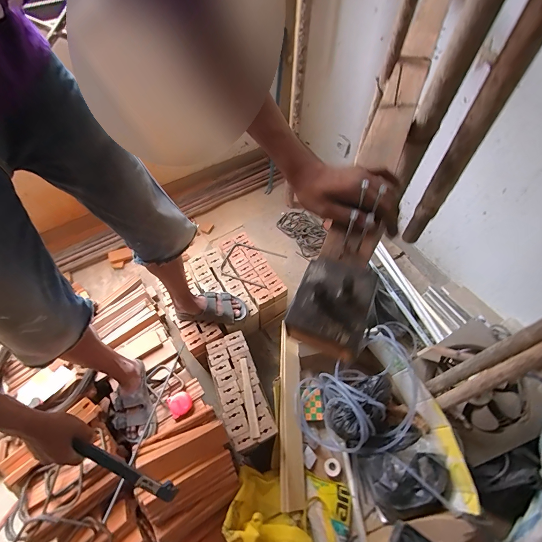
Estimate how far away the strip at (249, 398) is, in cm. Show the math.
Endpoints: (242, 358), (256, 439)
Physical size ≈ 26.2 cm
Apparent size = √((256 - 242)² + (439 - 358)²) = 82 px
Focal length ≈ 300 px
Distance from the camera = focal length × physical size / apparent size = 300 × 26.2 / 82 = 95.9 cm
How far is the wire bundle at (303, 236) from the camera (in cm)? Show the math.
Endpoints: (282, 213), (318, 254)
Physical size ≈ 28.5 cm
Apparent size = √((318 - 282)² + (254 - 213)²) = 55 px
Distance from the camera = focal length × physical size / apparent size = 300 × 28.5 / 55 = 155.5 cm
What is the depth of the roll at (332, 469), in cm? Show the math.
Endpoints: (332, 457), (332, 478)
Physical size ≈ 7.3 cm
Apparent size = 478 - 457 = 21 px
Distance from the camera = focal length × physical size / apparent size = 300 × 7.3 / 21 = 104.3 cm
